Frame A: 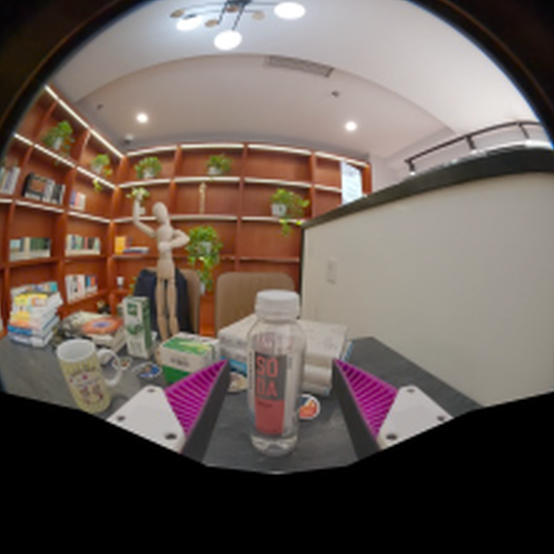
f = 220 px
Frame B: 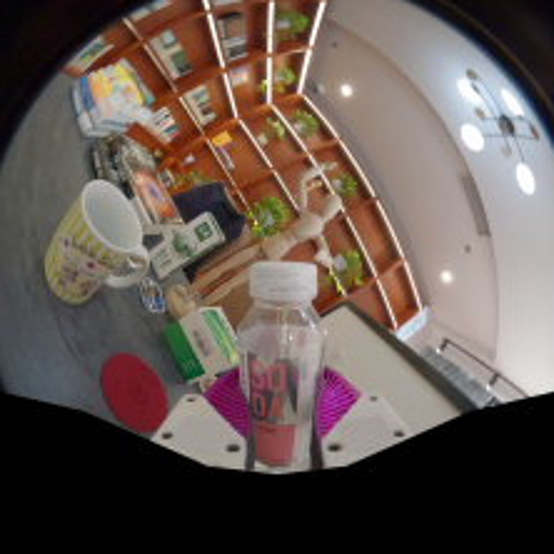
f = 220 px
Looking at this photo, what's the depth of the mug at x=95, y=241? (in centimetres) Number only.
11.0

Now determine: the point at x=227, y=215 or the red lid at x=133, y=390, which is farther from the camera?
point at x=227, y=215

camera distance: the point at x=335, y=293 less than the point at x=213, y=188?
no

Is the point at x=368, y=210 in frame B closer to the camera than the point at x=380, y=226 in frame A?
no

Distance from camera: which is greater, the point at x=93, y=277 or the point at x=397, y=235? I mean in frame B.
point at x=397, y=235

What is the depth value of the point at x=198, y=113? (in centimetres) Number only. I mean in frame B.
164.5

